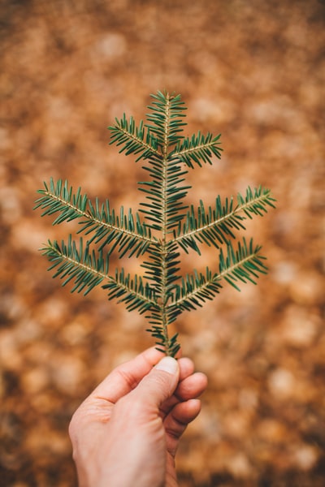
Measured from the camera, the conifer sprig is 0.394 m away.
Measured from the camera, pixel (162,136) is 0.391 m away.
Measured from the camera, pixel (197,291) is 0.406 m away.
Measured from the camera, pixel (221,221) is 0.396 m away.
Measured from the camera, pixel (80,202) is 0.391 m away.
